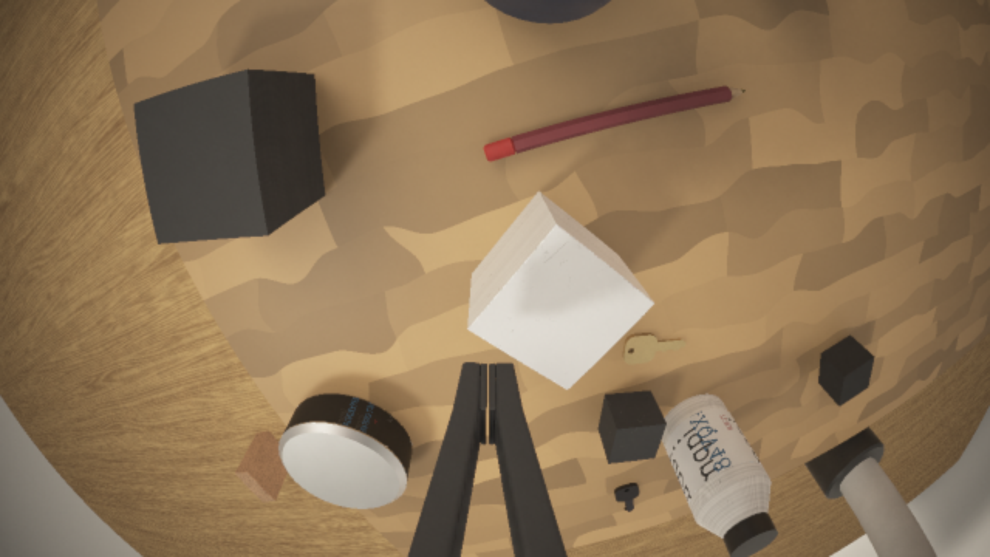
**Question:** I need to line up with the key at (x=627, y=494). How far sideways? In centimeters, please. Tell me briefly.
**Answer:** Something like 10.8 cm to the right.

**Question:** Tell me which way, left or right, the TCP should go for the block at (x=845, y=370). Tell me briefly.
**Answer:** Should be right.

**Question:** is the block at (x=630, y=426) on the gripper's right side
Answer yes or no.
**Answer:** Yes

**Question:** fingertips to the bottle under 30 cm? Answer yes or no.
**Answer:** Yes

